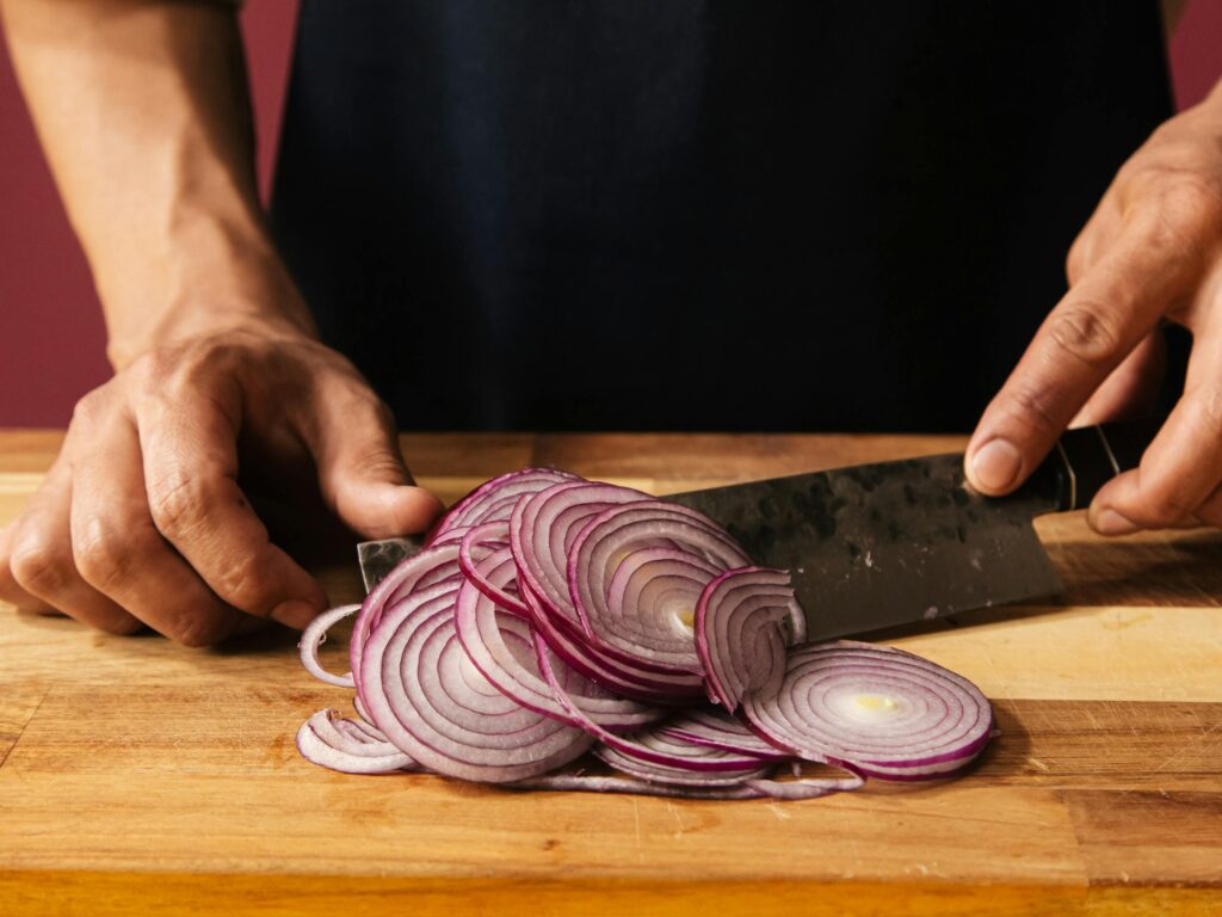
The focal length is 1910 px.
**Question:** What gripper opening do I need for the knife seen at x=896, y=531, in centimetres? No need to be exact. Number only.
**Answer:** 4

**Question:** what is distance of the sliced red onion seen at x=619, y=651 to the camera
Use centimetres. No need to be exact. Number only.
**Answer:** 46

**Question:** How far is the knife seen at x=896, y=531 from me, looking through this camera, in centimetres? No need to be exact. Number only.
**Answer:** 54

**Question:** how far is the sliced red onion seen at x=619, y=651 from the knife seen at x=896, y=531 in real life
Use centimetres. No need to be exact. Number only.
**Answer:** 11

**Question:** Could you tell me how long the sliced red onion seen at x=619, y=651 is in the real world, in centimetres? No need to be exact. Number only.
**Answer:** 17

